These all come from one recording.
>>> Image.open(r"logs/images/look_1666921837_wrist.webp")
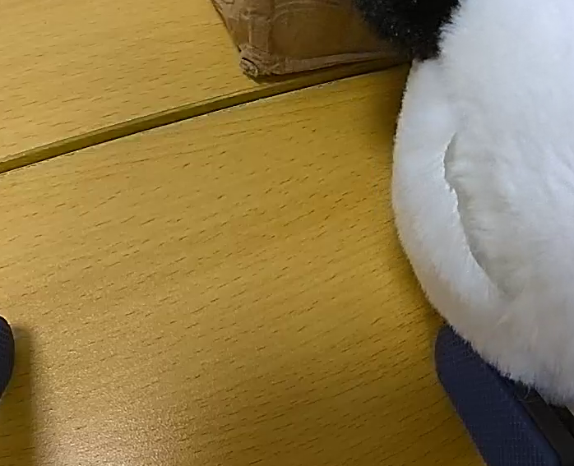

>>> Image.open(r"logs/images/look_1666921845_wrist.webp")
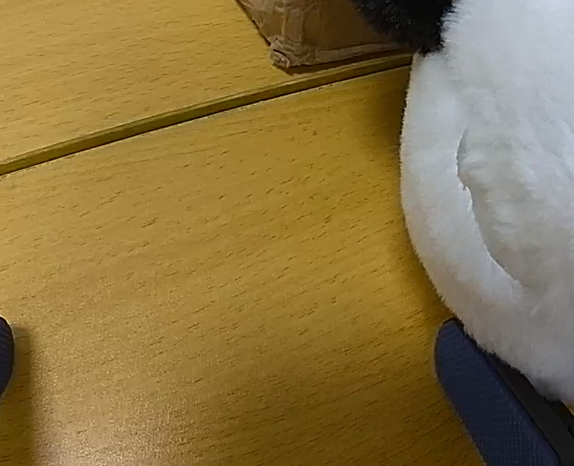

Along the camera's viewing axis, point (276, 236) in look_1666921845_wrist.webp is 5.0 inches out.
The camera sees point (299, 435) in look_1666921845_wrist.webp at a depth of 4.1 inches.
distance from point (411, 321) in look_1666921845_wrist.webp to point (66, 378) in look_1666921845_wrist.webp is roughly 3.2 inches
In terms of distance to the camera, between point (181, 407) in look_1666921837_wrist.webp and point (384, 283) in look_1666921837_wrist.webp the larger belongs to point (384, 283) in look_1666921837_wrist.webp.
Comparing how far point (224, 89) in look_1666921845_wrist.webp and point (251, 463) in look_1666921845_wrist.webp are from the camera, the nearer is point (251, 463) in look_1666921845_wrist.webp.
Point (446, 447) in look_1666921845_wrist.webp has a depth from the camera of 4.2 inches.
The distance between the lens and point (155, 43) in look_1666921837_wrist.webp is 6.0 inches.
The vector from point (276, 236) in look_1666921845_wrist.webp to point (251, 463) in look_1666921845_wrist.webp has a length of 2.2 inches.
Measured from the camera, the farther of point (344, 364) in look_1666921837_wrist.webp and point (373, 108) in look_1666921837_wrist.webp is point (373, 108) in look_1666921837_wrist.webp.
